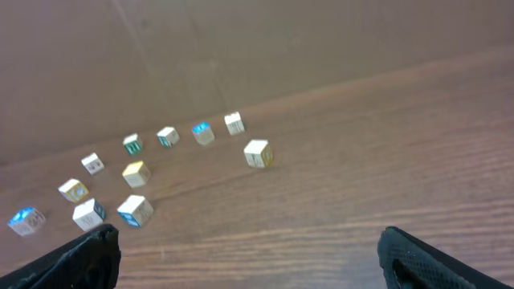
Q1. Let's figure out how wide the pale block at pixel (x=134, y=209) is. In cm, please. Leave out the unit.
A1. 4.3

